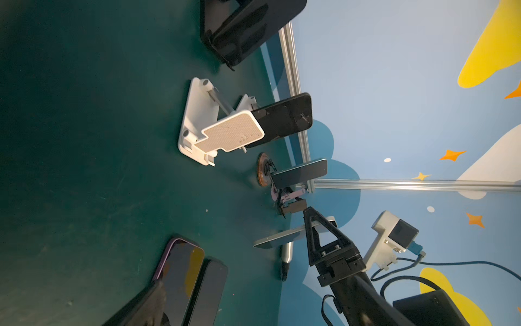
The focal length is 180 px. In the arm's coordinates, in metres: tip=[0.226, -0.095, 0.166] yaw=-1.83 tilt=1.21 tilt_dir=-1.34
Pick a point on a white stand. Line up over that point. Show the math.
White stand: at (207, 135)
Spot straight below the gripper: (85, 245)
Gap right in the image ≈ 0.106 m
Gap up in the image ≈ 0.104 m
Image right, in the arm's axes = (cos(yaw), sin(yaw)) = (cos(-1.83), sin(-1.83)) = (-0.256, -0.967)
Image up, in the arm's axes = (-sin(yaw), cos(yaw)) = (0.967, -0.256)
Move = gap right × image right + gap up × image up = 0.106 × (-0.256, -0.967) + 0.104 × (0.967, -0.256) = (0.073, -0.129) m
Target = tip + move = (0.226, -0.095) + (0.073, -0.129) = (0.299, -0.224) m
Distance to move = √(0.073² + (-0.129)²) = 0.148 m
Lined up before the move (within 0.02 m)? 0.148 ≥ 0.02, so no
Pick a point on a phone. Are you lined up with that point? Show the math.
Phone: at (285, 118)
Spot straight below the gripper: (85, 245)
Gap right in the image ≈ 0.242 m
Gap up in the image ≈ 0.154 m
Image right, in the arm's axes = (cos(yaw), sin(yaw)) = (cos(-1.83), sin(-1.83)) = (-0.256, -0.967)
Image up, in the arm's axes = (-sin(yaw), cos(yaw)) = (0.967, -0.256)
Move = gap right × image right + gap up × image up = 0.242 × (-0.256, -0.967) + 0.154 × (0.967, -0.256) = (0.087, -0.273) m
Target = tip + move = (0.226, -0.095) + (0.087, -0.273) = (0.313, -0.368) m
Distance to move = √(0.087² + (-0.273)²) = 0.287 m
Lined up (within 0.02 m)? 0.287 ≥ 0.02, so no
